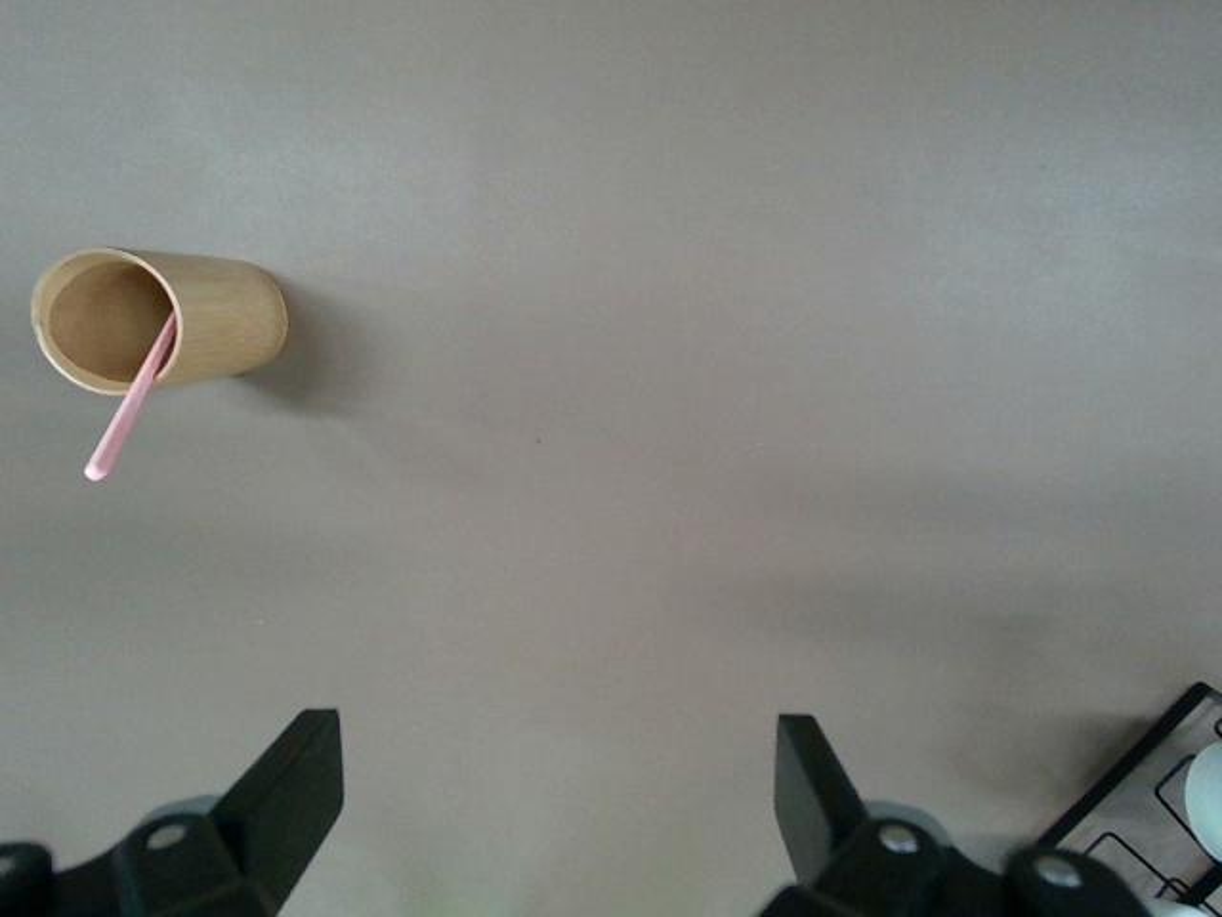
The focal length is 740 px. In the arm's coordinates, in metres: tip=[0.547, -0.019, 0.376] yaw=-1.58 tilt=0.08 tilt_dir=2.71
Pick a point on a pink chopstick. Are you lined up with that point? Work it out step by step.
Pink chopstick: at (104, 457)
Where the gripper would land: (612, 445)
Gap right in the image ≈ -0.229 m
Gap up in the image ≈ 0.031 m
Image right, in the arm's axes = (cos(yaw), sin(yaw)) = (cos(-1.58), sin(-1.58)) = (-0.009, -1.000)
Image up, in the arm's axes = (-sin(yaw), cos(yaw)) = (1.000, -0.009)
Move = gap right · image right + gap up · image up = -0.229 · (-0.009, -1.000) + 0.031 · (1.000, -0.009) = (0.033, 0.229) m
Target = tip + move = (0.547, -0.019) + (0.033, 0.229) = (0.580, 0.210) m
Length of the move = √(0.033² + 0.229²) = 0.231 m
Lined up (within 0.02 m)? 0.231 ≥ 0.02, so no
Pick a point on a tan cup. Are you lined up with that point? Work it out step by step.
Tan cup: at (104, 300)
Where the gripper would land: (612, 445)
Gap right in the image ≈ -0.299 m
Gap up in the image ≈ 0.106 m
Image right, in the arm's axes = (cos(yaw), sin(yaw)) = (cos(-1.58), sin(-1.58)) = (-0.009, -1.000)
Image up, in the arm's axes = (-sin(yaw), cos(yaw)) = (1.000, -0.009)
Move = gap right · image right + gap up · image up = -0.299 · (-0.009, -1.000) + 0.106 · (1.000, -0.009) = (0.109, 0.298) m
Target = tip + move = (0.547, -0.019) + (0.109, 0.298) = (0.656, 0.279) m
Length of the move = √(0.109² + 0.298²) = 0.317 m
Lined up (within 0.02 m)? 0.317 ≥ 0.02, so no
